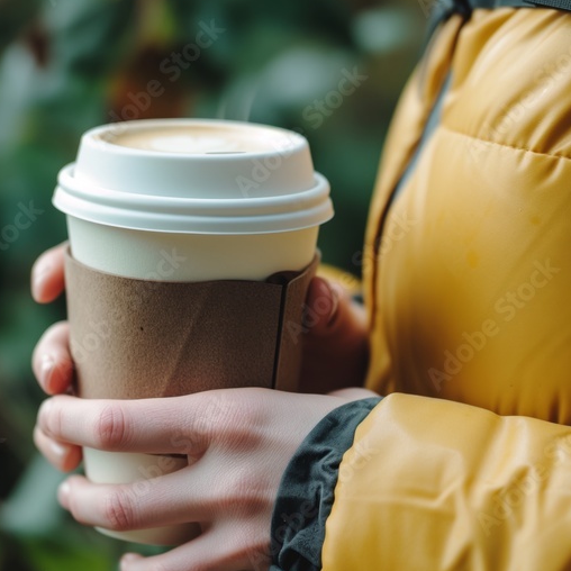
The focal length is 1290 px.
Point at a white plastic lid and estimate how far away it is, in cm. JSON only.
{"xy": [196, 178], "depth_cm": 42.1}
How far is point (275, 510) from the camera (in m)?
0.406
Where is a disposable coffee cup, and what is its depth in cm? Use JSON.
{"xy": [184, 268], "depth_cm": 42.6}
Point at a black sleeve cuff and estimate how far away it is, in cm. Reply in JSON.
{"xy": [307, 516], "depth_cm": 40.4}
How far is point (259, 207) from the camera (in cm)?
42.3
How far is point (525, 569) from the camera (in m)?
0.367
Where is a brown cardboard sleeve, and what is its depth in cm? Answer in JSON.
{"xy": [182, 333], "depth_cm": 43.4}
